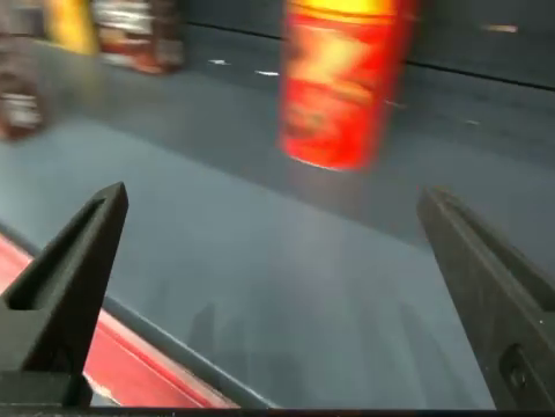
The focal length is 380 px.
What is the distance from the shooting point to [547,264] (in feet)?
0.858

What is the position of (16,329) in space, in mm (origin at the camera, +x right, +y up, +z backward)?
(-49, -23, -67)

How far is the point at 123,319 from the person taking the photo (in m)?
0.210

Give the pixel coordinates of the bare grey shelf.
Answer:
[261,266]

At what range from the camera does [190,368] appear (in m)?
0.194

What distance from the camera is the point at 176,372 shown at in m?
0.190

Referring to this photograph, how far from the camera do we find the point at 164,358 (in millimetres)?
195

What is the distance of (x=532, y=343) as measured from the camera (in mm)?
77

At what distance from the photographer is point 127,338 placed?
0.202 metres

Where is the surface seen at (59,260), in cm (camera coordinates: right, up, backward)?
(-5.2, -1.2, -8.7)

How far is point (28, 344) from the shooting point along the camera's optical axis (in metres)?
0.064
